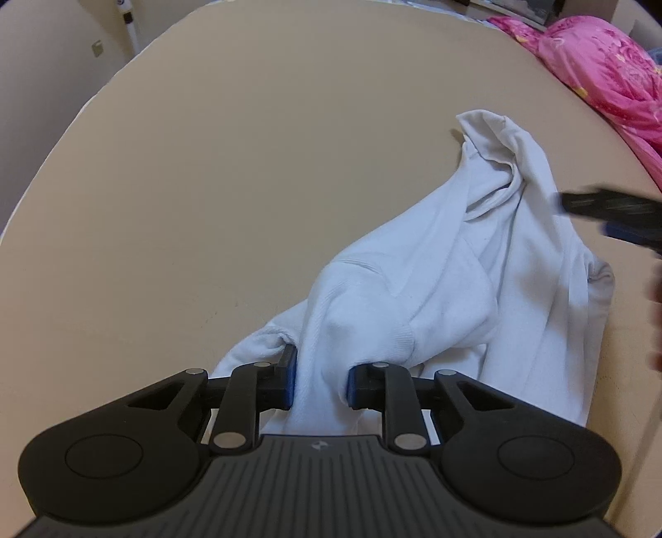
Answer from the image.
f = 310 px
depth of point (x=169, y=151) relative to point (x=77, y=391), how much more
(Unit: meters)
by 0.088 m
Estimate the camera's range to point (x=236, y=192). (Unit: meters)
Around 0.234 m.
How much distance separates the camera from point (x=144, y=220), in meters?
Roughly 0.224 m from the viewpoint.
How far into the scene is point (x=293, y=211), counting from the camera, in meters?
Around 0.230 m.
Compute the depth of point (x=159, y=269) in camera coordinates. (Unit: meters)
Roughly 0.209 m.
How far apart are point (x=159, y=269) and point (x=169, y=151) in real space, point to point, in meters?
About 0.127 m apart.
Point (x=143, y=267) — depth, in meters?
Depth: 0.209 m.
